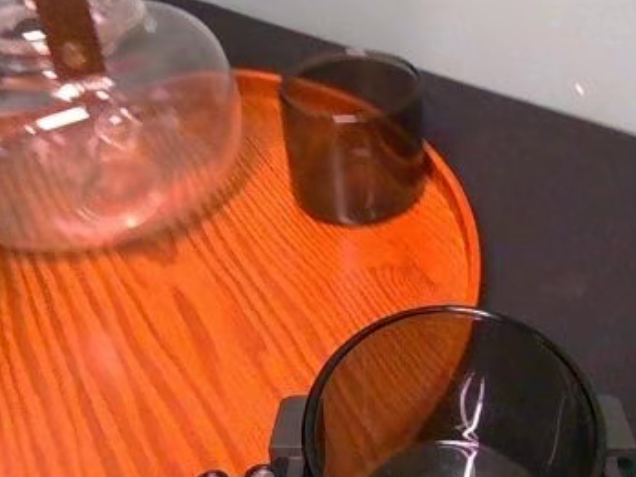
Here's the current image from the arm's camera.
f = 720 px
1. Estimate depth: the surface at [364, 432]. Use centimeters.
Depth: 19.2 cm.
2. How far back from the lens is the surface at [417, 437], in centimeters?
Somewhere near 20.3 cm.
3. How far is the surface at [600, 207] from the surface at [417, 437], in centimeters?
It comes to 18.6 cm.
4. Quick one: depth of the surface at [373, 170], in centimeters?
Estimated at 32.0 cm.
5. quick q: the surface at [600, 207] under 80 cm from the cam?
yes
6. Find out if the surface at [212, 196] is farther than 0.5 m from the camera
no
